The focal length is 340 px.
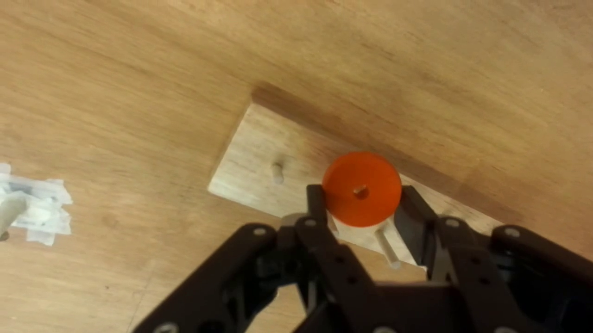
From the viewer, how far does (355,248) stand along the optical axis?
23.2 centimetres

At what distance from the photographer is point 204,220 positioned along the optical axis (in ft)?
0.65

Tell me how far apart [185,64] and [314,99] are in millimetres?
64

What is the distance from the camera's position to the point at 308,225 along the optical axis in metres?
0.12

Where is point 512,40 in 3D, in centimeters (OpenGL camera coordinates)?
(11.3, 6.7, -17.8)

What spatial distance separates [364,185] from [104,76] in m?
0.13

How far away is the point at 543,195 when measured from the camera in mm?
238

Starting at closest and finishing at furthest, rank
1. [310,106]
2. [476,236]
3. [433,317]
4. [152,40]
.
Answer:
1. [433,317]
2. [476,236]
3. [152,40]
4. [310,106]

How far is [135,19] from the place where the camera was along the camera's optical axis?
144 mm

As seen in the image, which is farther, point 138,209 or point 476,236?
point 138,209

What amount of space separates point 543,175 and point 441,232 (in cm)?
16.0

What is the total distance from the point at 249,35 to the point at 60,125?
97mm

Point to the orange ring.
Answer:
[361, 169]

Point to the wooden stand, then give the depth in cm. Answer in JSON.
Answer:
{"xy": [245, 157], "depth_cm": 17.7}

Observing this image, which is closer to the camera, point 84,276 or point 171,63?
point 171,63

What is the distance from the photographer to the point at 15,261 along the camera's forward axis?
0.620ft

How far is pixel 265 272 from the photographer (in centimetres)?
11.5

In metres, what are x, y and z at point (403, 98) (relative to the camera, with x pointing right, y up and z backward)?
(0.057, 0.038, -0.183)

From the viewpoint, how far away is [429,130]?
196mm
